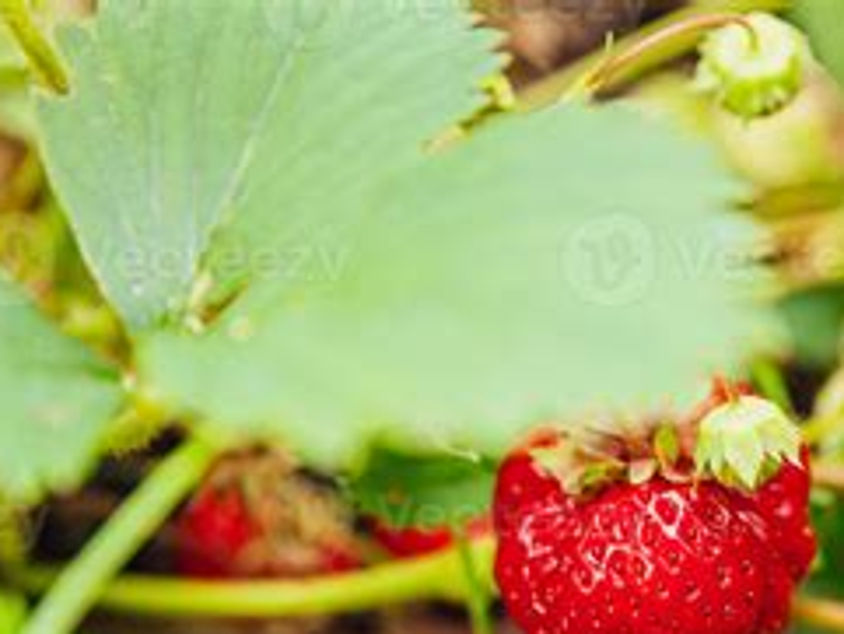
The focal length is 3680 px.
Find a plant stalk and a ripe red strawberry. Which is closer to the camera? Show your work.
Plant stalk: pixel (288, 593), depth ~ 37.4 cm
Ripe red strawberry: pixel (656, 548), depth ~ 31.7 cm
Compare the depths: 31.7 < 37.4
Closer: ripe red strawberry
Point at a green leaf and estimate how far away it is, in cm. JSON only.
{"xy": [495, 295], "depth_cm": 28.2}
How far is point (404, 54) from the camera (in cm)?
31.0
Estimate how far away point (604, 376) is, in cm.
27.5
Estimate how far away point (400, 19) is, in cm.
31.2
